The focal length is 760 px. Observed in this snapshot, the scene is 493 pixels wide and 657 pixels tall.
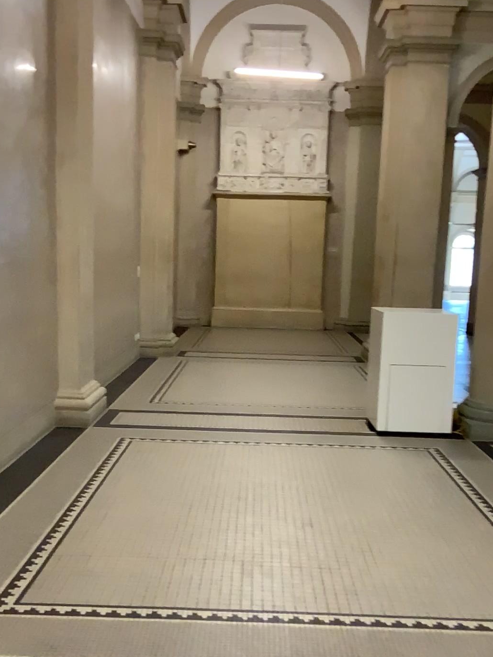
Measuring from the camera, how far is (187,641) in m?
2.70

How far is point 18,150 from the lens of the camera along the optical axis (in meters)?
4.96

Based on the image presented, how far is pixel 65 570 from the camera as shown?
3.29 metres

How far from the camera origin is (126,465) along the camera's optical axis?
16.0 ft

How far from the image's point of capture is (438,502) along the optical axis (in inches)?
173

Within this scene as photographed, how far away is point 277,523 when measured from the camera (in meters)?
3.95

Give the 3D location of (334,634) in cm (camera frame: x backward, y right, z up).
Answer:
(-278, 33, -115)

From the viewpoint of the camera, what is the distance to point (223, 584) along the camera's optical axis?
10.5ft

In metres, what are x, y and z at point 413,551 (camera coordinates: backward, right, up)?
(-3.62, 0.81, -1.08)

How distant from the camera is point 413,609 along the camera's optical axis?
3.00 m

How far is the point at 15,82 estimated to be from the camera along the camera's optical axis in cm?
480
